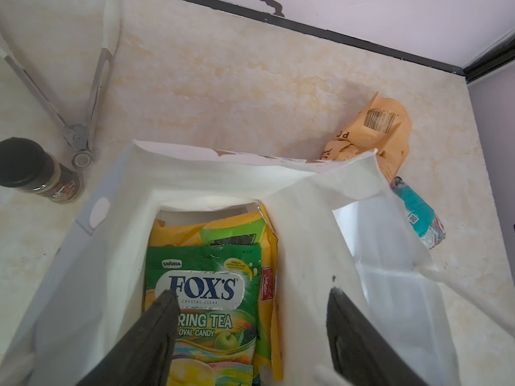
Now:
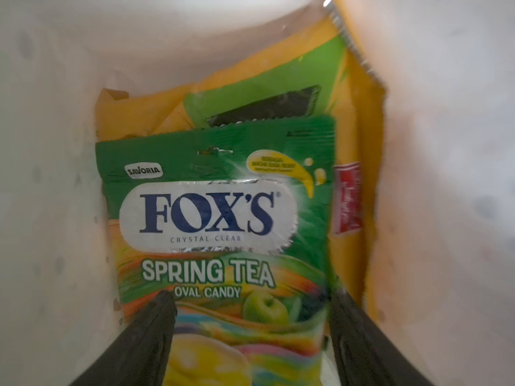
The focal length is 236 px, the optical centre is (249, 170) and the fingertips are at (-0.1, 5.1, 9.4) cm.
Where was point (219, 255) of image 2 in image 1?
[205, 312]
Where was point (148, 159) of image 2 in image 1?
[176, 258]
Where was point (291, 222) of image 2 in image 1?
[242, 292]
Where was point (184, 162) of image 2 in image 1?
[194, 261]
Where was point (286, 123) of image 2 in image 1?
[242, 247]
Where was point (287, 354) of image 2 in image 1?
[235, 364]
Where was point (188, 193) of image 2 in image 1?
[194, 276]
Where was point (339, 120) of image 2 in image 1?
[263, 248]
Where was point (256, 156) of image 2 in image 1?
[229, 260]
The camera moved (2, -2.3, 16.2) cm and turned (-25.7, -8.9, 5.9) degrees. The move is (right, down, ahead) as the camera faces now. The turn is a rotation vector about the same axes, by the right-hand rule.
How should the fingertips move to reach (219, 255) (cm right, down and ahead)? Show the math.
Match in image 1: (205, 312)
Lens distortion: small, but non-square pixels can throw off triangulation
Depth by eye ≈ 12.2 cm
Right of the camera ≈ -1.6 cm
Down from the camera ≈ 4.1 cm
From the fingertips = (right, down, depth) − fingertips = (-1.6, 4.1, 12.2) − (-0.1, 5.1, 9.4) = (-1.5, -1.0, 2.8) cm
Between the fingers? no
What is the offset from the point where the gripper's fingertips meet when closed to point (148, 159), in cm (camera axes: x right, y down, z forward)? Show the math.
Match in image 1: (176, 258)
Lens distortion: small
With the camera's turn undone = (176, 258) rotated by (25.7, 8.9, -5.9) degrees = (222, 152)
Disparity in x = 222 − 148 = 74 px
Pixels from centre = 222 − 249 = -27 px
Depth = (focal length × move right − pixels from centre × move ahead) / disparity = (236 × 2 − (-27) × 16.2) / 74 = (472 − (-437.4)) / 74 = 909.4 / 74 = 12.3 cm
Right of the camera = (x − centre x) × depth / focal length = (148 − 249) × 12.3 / 236 = -5.3 cm
Down from the camera = (y − centre y) × depth / focal length = (159 − 170) × 12.3 / 236 = -0.6 cm
From the fingertips = (right, down, depth) − fingertips = (-5.3, -0.6, 12.3) − (-0.1, 5.1, 9.4) = (-5.2, -5.7, 2.9) cm
Between the fingers? no
